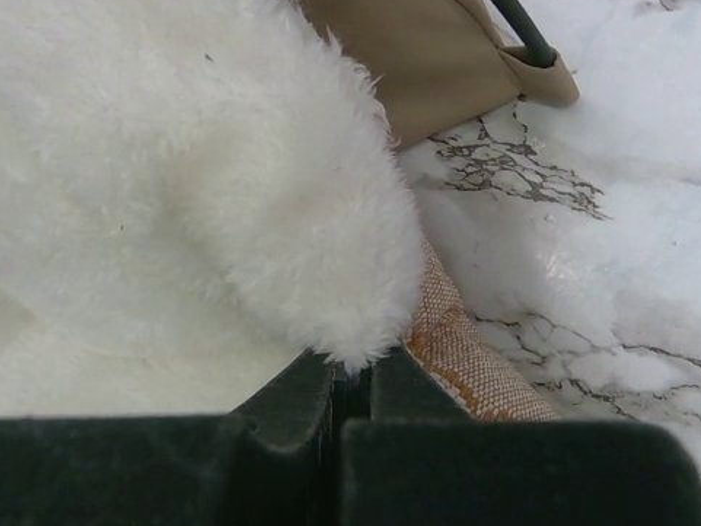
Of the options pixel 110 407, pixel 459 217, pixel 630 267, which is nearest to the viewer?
pixel 110 407

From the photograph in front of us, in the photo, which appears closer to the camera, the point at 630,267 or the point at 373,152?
the point at 373,152

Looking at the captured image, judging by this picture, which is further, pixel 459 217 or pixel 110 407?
pixel 459 217

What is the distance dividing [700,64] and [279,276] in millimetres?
178

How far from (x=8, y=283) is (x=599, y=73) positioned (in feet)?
0.68

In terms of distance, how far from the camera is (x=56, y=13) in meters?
0.10

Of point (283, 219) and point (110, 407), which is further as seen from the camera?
point (110, 407)

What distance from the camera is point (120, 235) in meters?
0.12

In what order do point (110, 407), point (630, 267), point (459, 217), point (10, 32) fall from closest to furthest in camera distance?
point (10, 32), point (110, 407), point (630, 267), point (459, 217)

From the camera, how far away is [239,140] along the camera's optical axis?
10.2 centimetres

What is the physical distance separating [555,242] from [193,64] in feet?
0.50

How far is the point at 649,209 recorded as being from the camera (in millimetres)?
195

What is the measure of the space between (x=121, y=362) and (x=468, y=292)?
124 mm

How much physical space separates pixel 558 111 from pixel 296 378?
166mm

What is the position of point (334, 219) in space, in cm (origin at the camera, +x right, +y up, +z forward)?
(-0.3, 0.8, 10.5)

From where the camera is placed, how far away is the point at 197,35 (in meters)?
0.10

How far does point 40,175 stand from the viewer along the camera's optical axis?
12.0 cm

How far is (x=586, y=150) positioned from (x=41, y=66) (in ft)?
0.58

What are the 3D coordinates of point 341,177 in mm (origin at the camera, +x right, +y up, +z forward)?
(-2, 16, 106)

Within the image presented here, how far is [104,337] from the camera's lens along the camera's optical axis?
0.16 meters

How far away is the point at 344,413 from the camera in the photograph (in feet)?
0.28

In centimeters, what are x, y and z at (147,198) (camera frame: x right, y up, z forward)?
(-3.8, 1.2, 11.1)

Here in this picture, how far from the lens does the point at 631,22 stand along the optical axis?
204 millimetres
